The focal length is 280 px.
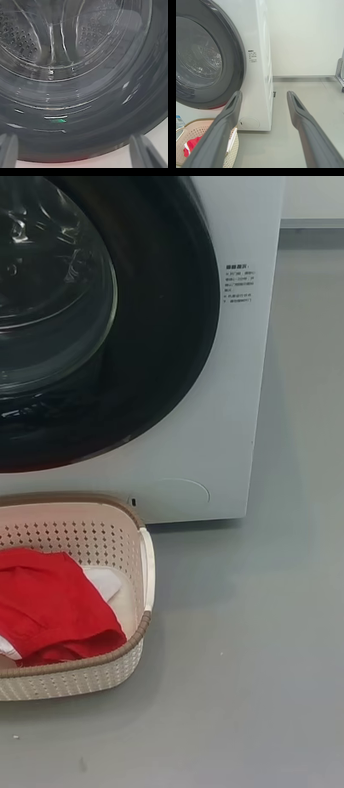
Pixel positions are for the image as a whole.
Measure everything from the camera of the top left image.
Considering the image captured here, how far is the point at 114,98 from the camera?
1.488 ft

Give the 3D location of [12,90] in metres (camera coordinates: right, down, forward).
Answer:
(-0.120, 0.013, 0.479)

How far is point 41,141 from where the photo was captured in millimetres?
457

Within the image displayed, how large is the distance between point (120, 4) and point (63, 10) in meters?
0.088

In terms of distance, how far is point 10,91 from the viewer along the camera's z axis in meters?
0.476

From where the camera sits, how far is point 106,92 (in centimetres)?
47.0

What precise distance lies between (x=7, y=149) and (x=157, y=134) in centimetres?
46.7

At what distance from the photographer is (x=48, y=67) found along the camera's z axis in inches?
19.14

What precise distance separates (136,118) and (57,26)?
19.3 cm

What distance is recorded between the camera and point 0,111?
44.5 cm

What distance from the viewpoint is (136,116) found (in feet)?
1.472

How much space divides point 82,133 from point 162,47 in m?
0.182

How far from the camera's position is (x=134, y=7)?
43.0 centimetres

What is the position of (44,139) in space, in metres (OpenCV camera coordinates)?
(-0.064, 0.093, 0.457)

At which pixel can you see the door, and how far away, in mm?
(41, 21), 456 mm
